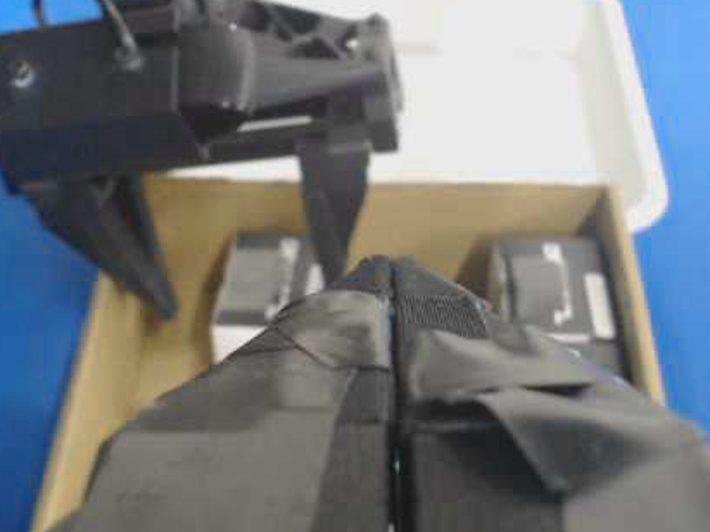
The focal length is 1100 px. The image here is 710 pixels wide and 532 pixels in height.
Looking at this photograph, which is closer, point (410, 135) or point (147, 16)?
point (147, 16)

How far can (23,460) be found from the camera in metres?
0.426

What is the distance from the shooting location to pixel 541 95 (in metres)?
0.593

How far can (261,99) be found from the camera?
351 mm

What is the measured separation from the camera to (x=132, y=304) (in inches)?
17.54

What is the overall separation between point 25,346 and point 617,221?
0.251m

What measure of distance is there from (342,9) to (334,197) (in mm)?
245

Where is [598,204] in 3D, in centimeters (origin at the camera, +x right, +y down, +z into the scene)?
(10.4, -2.6, 46.6)

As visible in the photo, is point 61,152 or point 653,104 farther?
point 653,104

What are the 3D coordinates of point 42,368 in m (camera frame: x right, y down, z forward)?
(-0.128, 0.042, 0.457)

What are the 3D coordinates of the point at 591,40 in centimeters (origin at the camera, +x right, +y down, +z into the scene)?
(13.1, -12.5, 60.2)

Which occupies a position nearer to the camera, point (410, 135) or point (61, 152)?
point (61, 152)

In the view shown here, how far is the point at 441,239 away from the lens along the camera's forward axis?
477 mm

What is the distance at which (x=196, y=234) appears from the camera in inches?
18.51

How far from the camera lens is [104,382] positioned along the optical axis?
400 mm

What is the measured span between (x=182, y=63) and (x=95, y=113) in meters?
0.030

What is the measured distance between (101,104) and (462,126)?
0.895ft

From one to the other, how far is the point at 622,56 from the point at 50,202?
0.323m

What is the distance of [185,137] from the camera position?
1.119ft

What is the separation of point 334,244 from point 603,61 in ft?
0.794

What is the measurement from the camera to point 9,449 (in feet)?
1.408
